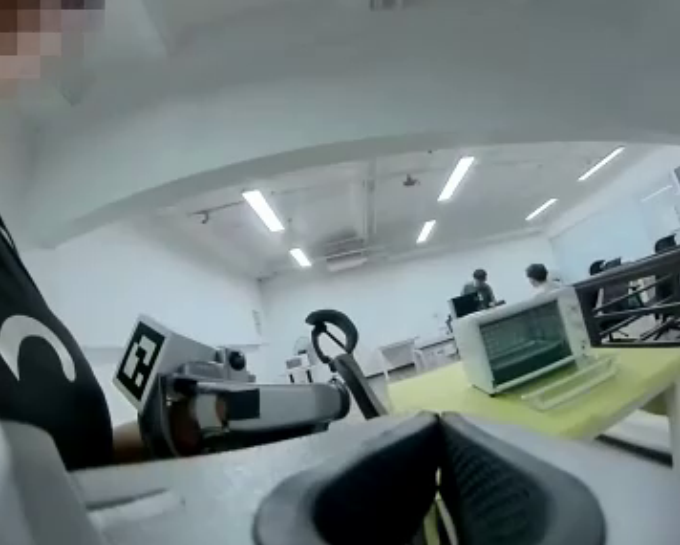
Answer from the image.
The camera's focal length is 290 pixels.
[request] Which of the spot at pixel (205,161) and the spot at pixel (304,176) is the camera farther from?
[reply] the spot at pixel (304,176)
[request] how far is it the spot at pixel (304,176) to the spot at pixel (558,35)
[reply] 3.30 meters
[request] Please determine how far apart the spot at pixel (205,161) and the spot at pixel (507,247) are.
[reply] 5.49 meters
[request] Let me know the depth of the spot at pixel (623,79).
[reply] 1.47 meters
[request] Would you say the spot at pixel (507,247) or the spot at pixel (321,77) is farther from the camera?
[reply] the spot at pixel (507,247)
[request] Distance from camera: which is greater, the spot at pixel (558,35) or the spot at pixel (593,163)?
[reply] the spot at pixel (593,163)
